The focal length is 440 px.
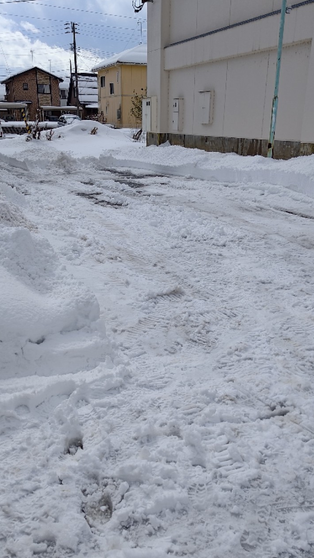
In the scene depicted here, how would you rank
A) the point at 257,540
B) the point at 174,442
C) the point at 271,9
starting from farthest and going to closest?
the point at 271,9
the point at 174,442
the point at 257,540

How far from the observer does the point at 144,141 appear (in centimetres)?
2568

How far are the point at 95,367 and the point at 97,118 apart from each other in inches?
1696

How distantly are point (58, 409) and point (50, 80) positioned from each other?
62.9m

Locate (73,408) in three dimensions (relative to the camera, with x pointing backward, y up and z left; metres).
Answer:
(-2.74, -0.81, 0.52)

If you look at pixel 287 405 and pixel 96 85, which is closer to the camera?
pixel 287 405

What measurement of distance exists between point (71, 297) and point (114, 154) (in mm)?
15256

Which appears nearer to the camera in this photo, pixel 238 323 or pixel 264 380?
pixel 264 380

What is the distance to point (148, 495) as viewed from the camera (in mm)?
2158

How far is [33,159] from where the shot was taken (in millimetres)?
16169

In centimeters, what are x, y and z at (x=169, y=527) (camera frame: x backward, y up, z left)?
(-201, -114, -6)

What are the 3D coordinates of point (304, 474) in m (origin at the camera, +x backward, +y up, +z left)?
(-2.31, -1.03, -0.78)

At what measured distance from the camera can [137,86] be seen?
37.5 m

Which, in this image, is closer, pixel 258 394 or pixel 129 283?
pixel 258 394

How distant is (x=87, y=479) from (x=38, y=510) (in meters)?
0.29

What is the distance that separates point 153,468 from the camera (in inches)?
90.4

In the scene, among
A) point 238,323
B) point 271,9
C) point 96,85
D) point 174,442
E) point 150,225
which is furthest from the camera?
point 96,85

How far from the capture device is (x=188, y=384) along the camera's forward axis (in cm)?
307

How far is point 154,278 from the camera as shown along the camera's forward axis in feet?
16.4

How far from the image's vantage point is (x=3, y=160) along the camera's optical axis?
18003mm

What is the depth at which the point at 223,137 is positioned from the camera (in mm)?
16178

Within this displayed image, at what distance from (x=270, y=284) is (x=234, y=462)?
2.77 m

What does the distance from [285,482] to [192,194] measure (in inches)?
327
